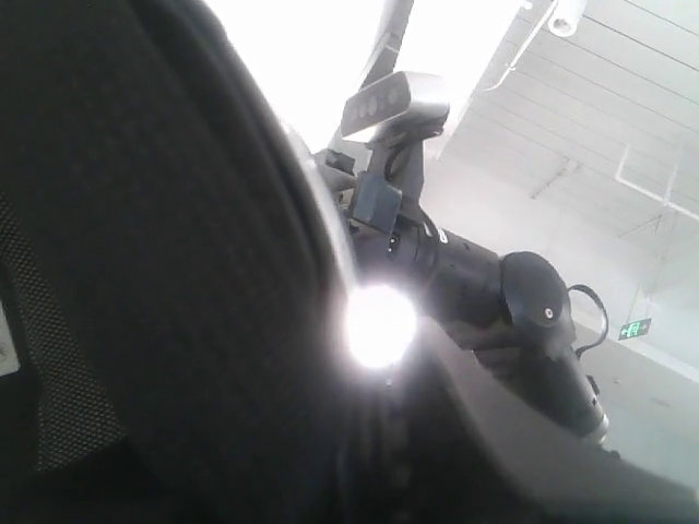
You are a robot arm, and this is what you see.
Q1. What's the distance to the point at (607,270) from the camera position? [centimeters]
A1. Maybe 565.7 cm.

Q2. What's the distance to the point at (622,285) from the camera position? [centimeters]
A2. Maybe 555.5 cm.

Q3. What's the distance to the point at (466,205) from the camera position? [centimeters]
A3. Maybe 617.8 cm.

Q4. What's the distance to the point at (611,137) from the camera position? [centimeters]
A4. Maybe 477.9 cm.

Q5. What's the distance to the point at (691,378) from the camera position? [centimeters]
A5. Maybe 534.5 cm.

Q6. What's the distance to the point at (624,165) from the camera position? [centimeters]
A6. Maybe 496.2 cm.

